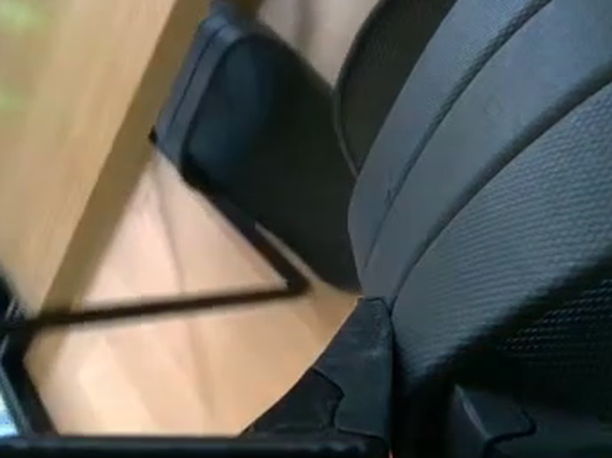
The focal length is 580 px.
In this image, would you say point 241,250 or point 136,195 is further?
point 136,195

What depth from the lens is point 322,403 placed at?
0.215 ft

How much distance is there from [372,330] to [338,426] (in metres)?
0.029

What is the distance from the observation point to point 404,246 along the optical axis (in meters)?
0.100

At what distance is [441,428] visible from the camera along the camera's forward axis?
7.5 centimetres

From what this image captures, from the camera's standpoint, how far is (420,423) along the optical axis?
0.083 metres

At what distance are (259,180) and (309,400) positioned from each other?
0.251 metres

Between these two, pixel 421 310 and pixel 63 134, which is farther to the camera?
pixel 63 134

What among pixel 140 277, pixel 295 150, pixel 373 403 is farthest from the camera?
pixel 140 277

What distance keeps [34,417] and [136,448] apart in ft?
1.721

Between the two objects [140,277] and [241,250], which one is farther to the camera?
[140,277]

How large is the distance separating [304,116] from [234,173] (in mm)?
55

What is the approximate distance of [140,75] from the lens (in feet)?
0.623

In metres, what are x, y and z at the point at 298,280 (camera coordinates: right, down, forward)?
(-0.003, 0.029, 0.325)

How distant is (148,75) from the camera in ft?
0.623

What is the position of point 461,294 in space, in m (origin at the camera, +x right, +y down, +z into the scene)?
(0.022, 0.009, 0.082)

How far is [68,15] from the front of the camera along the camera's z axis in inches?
8.79

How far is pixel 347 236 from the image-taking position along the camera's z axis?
0.892 ft

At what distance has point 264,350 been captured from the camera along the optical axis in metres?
0.343

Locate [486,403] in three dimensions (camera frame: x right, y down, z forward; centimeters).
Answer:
(2.1, 2.0, 6.5)

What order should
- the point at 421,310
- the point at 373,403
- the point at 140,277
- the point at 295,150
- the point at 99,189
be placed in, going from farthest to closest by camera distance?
1. the point at 140,277
2. the point at 295,150
3. the point at 99,189
4. the point at 421,310
5. the point at 373,403

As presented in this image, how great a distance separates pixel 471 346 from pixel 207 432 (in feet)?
1.064

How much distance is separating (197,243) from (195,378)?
88 mm
